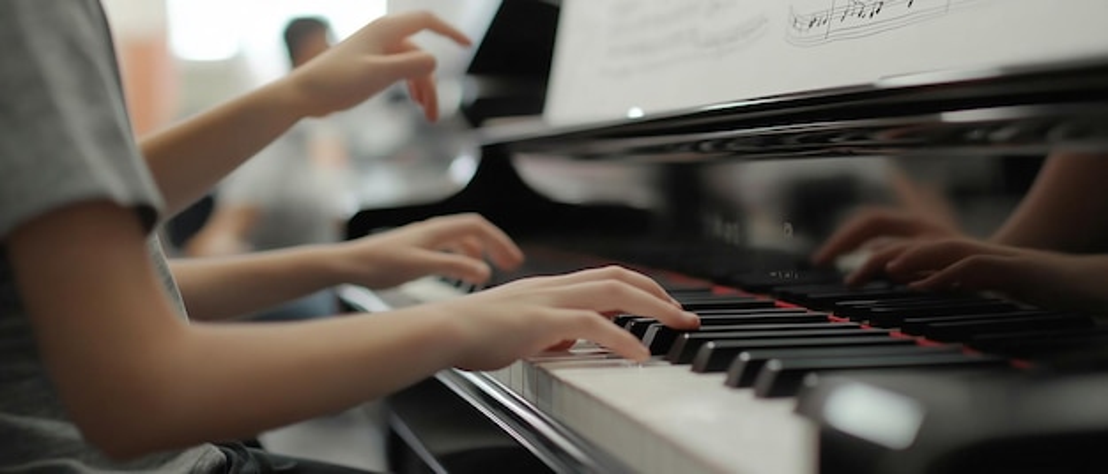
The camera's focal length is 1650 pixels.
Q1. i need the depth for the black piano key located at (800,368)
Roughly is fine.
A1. 587 mm.

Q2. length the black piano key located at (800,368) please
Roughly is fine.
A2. 90 mm.

